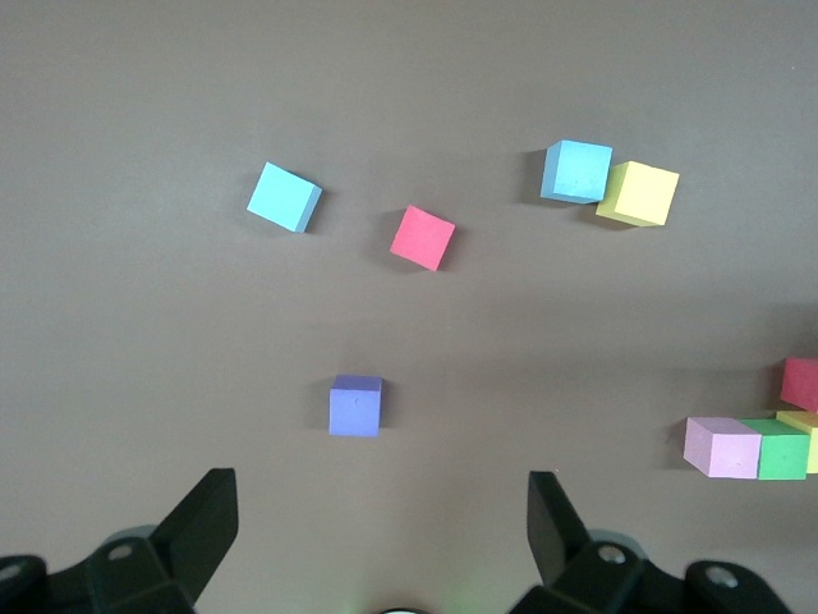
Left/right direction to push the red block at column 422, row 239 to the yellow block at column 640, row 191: right.
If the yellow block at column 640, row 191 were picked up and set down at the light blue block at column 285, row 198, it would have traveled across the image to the left.
